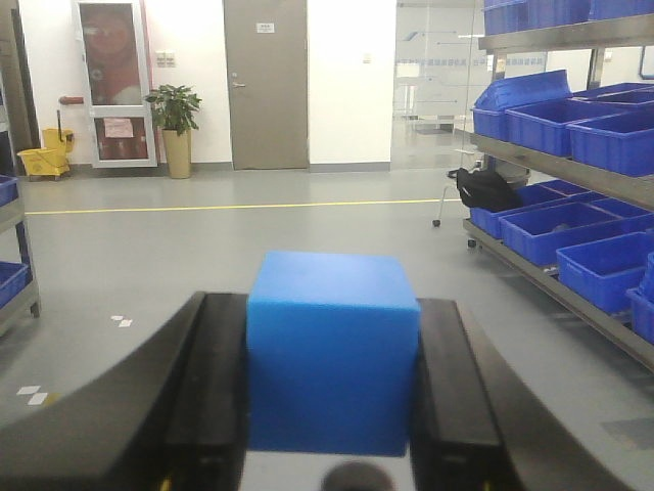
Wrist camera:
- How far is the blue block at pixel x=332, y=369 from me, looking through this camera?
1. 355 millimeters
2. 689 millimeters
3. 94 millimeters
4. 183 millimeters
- 3
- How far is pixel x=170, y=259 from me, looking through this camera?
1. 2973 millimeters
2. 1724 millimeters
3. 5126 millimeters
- 1
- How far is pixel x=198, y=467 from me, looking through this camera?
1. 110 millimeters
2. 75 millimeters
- 2
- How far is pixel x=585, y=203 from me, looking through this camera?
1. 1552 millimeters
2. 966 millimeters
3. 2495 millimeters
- 3
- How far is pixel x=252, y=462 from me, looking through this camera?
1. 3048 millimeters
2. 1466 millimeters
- 2
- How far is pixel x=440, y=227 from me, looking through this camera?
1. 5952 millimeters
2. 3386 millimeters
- 2
